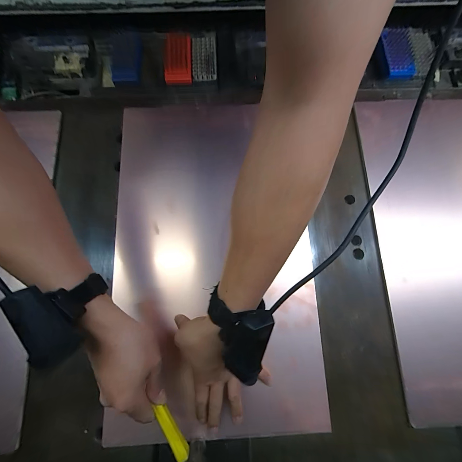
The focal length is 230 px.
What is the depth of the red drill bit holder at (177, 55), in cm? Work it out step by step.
Endpoints: (176, 33), (178, 84)
Real span: about 10.9 cm
Span in the image = sqrt((178 - 176)^2 + (84 - 33)^2) = 51 px
Depth = focal length * real span / span in the image = 230 * 10.9 / 51 = 49.2 cm
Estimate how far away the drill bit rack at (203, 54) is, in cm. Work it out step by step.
Endpoints: (203, 33), (205, 81)
Real span: about 10.5 cm
Span in the image = sqrt((205 - 203)^2 + (81 - 33)^2) = 48 px
Depth = focal length * real span / span in the image = 230 * 10.5 / 48 = 50.3 cm
